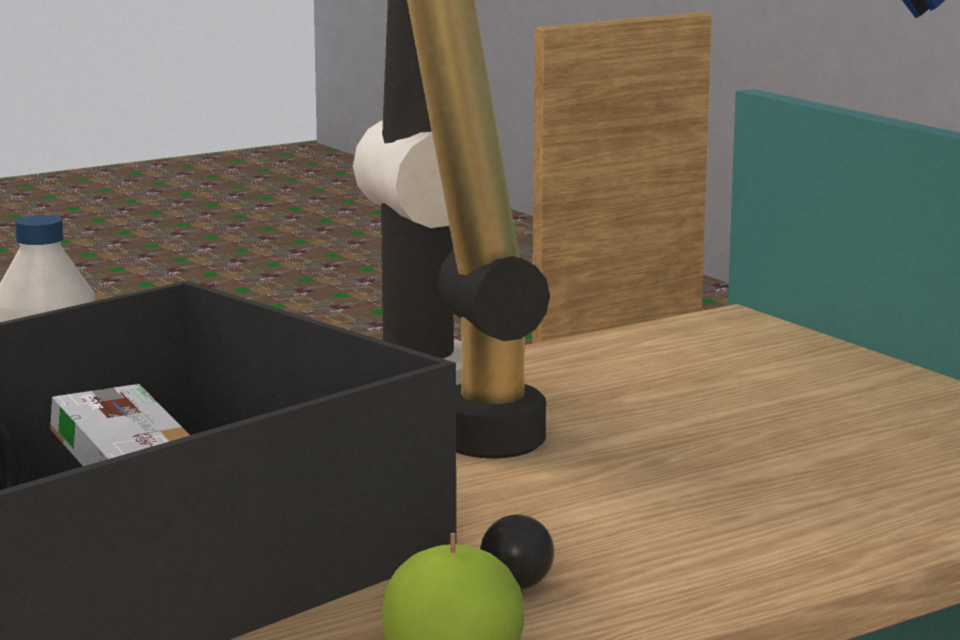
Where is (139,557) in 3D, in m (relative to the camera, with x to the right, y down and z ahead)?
(-0.175, 0.122, 1.034)

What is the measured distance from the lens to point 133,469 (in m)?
1.02

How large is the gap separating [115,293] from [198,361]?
3402mm

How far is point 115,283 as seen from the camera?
15.649 ft

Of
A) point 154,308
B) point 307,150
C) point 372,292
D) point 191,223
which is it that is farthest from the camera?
point 307,150

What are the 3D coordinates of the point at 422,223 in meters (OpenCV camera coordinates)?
(-0.041, -0.068, 1.417)

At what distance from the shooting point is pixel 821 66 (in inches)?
173.07

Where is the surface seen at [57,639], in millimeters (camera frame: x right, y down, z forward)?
(-212, 160, 1008)

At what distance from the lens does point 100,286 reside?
4.74 metres

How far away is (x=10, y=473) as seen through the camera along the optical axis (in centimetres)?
117.9

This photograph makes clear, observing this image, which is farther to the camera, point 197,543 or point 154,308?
point 154,308

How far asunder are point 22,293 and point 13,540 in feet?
1.12

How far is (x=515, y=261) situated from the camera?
4.373 feet

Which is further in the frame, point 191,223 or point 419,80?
point 191,223

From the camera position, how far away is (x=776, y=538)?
1229 millimetres

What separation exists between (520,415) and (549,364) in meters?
0.22

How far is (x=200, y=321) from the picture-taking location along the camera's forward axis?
133.7 cm

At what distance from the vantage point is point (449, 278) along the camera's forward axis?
136.6 centimetres

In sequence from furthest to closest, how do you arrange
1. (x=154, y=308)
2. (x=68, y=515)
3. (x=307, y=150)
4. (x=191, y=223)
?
(x=307, y=150) → (x=191, y=223) → (x=154, y=308) → (x=68, y=515)

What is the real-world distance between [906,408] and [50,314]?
2.032 ft

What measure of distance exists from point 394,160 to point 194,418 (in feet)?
0.74

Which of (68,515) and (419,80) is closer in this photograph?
(68,515)

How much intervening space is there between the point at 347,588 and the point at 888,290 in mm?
615
